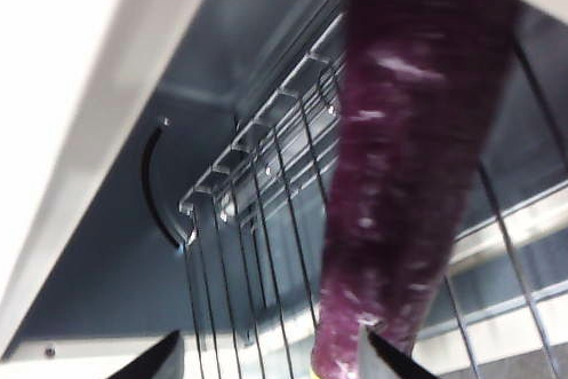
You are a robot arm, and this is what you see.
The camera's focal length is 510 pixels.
How much more forward travel do the fingers need to be level with the eggplant at <404, 176>? 19 millimetres
How far left or right should I steer the arm to line up with the eggplant at <404, 176>? 34 millimetres right
vertical gripper-frame offset to the eggplant at <404, 176>? 39 millimetres up
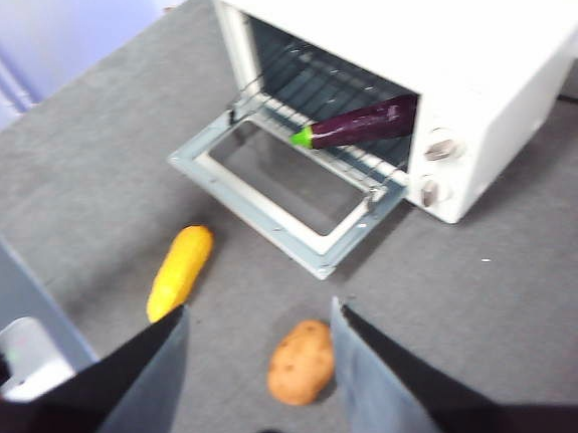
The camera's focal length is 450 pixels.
How much more forward travel do the fingers need to be level with the yellow vegetable? 381 millimetres
How far left or right should I steer the arm to line up with the yellow vegetable? 100 millimetres left
vertical gripper-frame offset to the brown potato? 219 millimetres down
